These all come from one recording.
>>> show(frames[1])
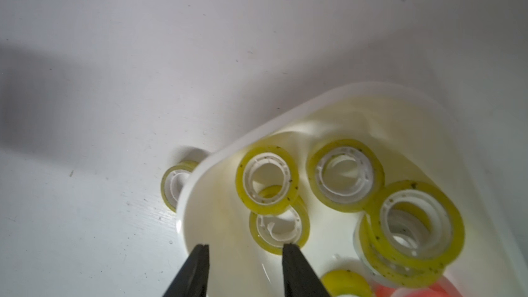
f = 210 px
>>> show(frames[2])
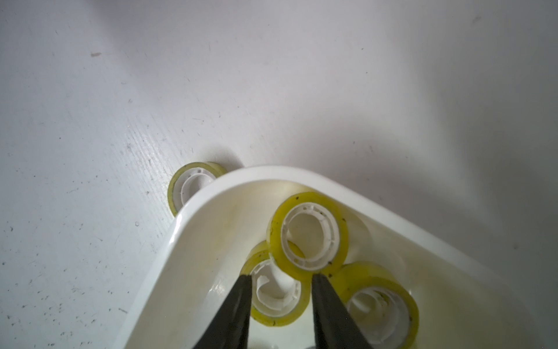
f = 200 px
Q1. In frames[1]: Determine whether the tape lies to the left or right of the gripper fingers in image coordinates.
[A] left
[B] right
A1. [B]

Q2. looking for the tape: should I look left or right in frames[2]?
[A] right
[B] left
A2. [B]

